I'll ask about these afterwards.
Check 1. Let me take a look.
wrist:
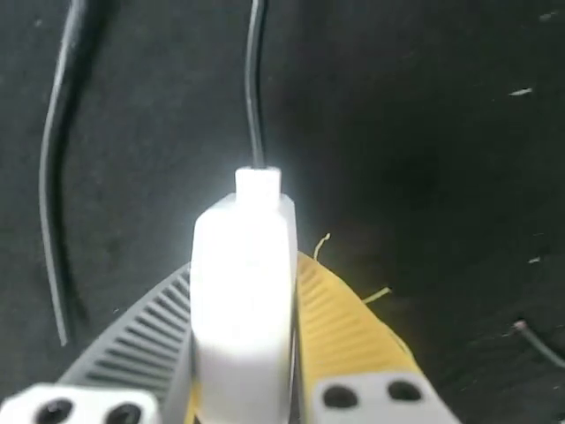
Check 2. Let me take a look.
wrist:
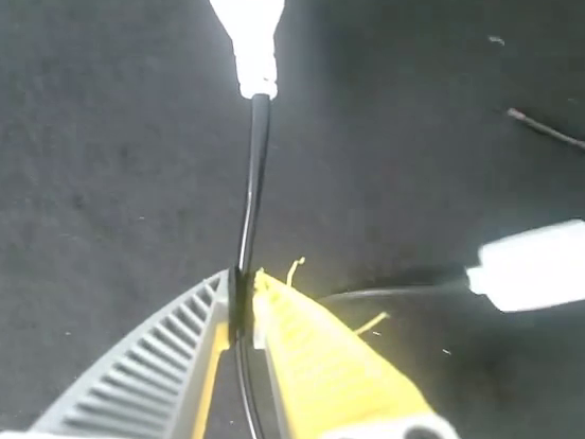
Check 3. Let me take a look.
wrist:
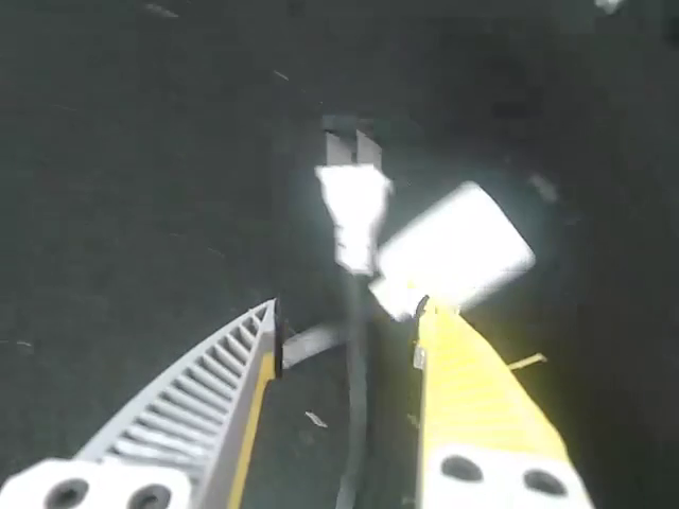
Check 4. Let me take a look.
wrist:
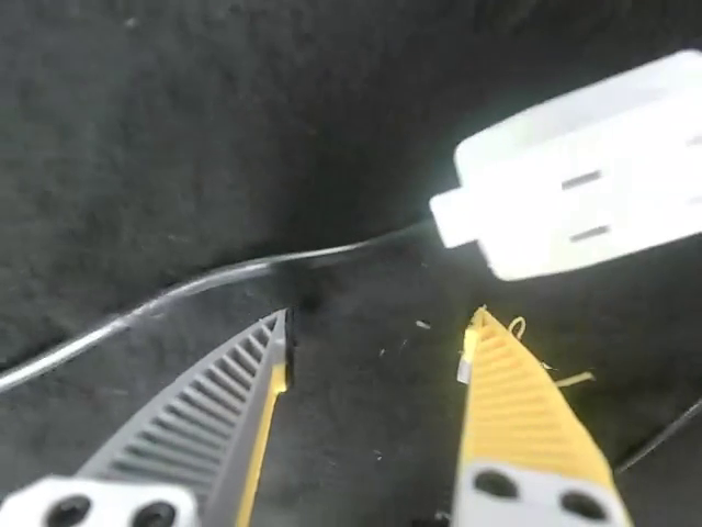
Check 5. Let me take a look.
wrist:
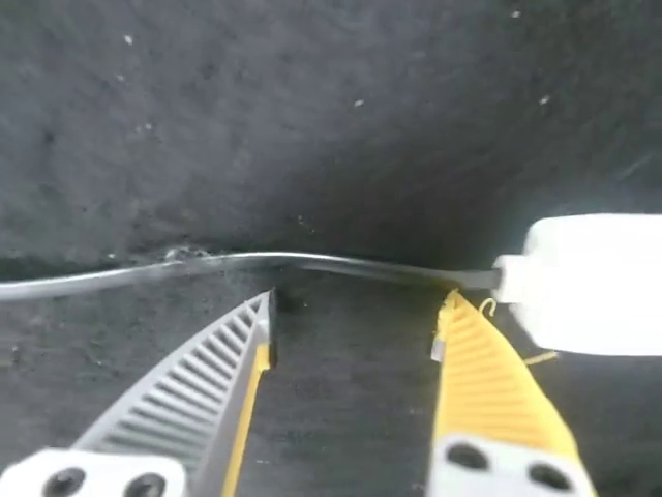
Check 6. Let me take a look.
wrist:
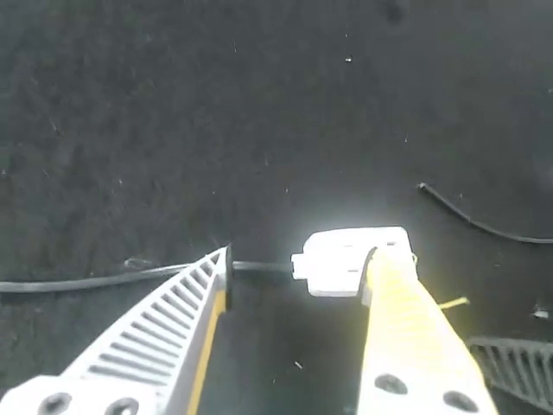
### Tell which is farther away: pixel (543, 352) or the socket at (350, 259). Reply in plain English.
The socket at (350, 259), by depth.

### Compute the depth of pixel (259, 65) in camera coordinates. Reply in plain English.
That's 25.5 centimeters.

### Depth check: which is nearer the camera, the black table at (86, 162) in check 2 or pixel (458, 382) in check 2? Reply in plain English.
It's the black table at (86, 162) in check 2.

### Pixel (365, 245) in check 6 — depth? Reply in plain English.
Looks like 18.4 centimeters.

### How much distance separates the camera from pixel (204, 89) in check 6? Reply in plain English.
It's 24.0 centimeters away.

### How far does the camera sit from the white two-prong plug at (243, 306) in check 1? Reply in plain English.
Maybe 9.4 centimeters.

